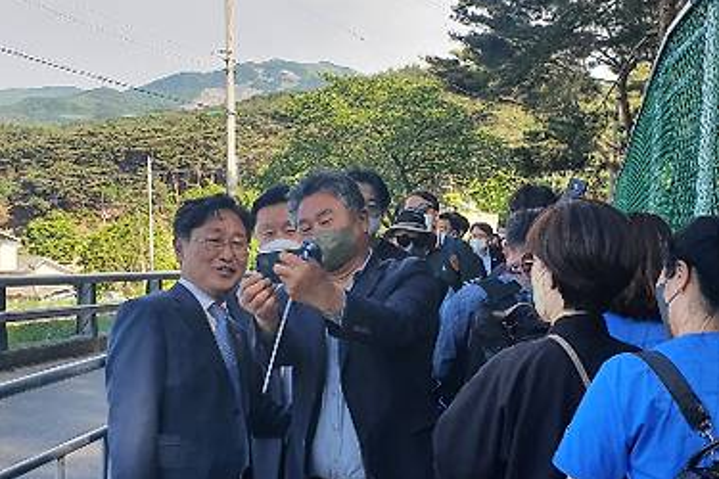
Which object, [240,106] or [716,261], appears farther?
[240,106]

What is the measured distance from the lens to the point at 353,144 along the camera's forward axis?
35089 millimetres

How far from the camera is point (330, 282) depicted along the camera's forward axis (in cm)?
230

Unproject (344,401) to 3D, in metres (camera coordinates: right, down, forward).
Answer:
(-0.04, 0.45, 2.60)

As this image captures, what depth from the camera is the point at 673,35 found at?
14.9 ft

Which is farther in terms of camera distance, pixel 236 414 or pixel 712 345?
pixel 236 414

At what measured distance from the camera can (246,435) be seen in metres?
2.71

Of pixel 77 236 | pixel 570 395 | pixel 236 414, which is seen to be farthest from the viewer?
pixel 77 236

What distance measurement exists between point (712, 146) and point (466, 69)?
20.8 meters

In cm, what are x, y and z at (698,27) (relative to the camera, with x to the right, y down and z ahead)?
(133, -83, 362)

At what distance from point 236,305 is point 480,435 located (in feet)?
3.84

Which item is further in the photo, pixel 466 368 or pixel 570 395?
pixel 466 368

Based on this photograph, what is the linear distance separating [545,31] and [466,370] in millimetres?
15939

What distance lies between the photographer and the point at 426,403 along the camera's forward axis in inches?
105

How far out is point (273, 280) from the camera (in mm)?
2411

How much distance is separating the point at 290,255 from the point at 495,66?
19.0 meters

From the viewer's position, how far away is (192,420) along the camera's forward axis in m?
2.53

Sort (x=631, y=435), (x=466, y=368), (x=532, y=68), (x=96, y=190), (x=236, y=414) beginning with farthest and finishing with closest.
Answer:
(x=96, y=190), (x=532, y=68), (x=466, y=368), (x=236, y=414), (x=631, y=435)

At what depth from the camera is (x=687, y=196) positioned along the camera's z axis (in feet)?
13.0

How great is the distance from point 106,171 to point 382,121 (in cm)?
4348

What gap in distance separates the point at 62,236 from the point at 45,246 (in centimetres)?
119

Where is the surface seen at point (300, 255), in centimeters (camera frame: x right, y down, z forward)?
(-15, 4, 235)

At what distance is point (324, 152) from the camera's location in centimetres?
3612
